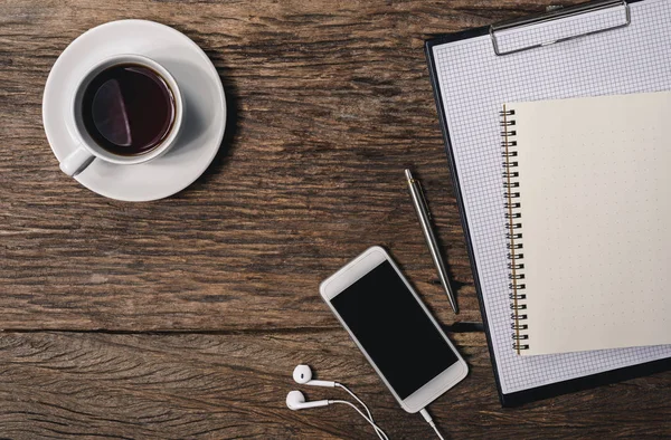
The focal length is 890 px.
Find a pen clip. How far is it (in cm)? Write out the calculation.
Pixel: (424, 200)
Edges: (417, 180), (431, 219)
Size in the image = √((431 - 417)² + (219 - 180)²) = 41 px
Real size ≈ 3.6 cm
Distance = focal length · real size / size in the image = 890 · 3.6 / 41 = 78.1 cm
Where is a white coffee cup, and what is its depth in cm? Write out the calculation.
Pixel: (92, 145)
Edges: (60, 169), (169, 73)
Size in the image = √((169 - 60)² + (169 - 73)²) = 145 px
Real size ≈ 11.5 cm
Distance = focal length · real size / size in the image = 890 · 11.5 / 145 = 70.6 cm
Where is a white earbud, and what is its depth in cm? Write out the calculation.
Pixel: (301, 403)
Edges: (286, 399), (330, 403)
Size in the image = √((330 - 286)² + (403 - 399)²) = 44 px
Real size ≈ 3.9 cm
Distance = focal length · real size / size in the image = 890 · 3.9 / 44 = 78.9 cm
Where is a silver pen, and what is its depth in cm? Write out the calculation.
Pixel: (429, 235)
Edges: (408, 170), (456, 313)
Size in the image = √((456 - 408)² + (313 - 170)²) = 151 px
Real size ≈ 13.0 cm
Distance = focal length · real size / size in the image = 890 · 13.0 / 151 = 76.6 cm
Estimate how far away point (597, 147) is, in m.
0.756
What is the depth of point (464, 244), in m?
0.780
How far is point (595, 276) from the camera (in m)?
0.770
